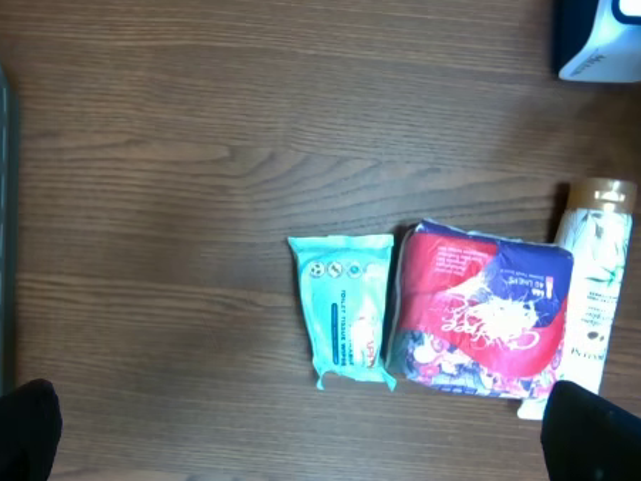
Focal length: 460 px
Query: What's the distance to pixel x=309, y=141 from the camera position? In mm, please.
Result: 406
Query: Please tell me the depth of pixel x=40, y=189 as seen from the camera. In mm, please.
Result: 381
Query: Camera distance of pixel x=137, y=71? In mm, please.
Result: 392
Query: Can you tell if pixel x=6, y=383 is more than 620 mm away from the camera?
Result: No
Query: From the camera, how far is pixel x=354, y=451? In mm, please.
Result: 405
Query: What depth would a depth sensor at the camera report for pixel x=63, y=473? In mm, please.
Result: 378
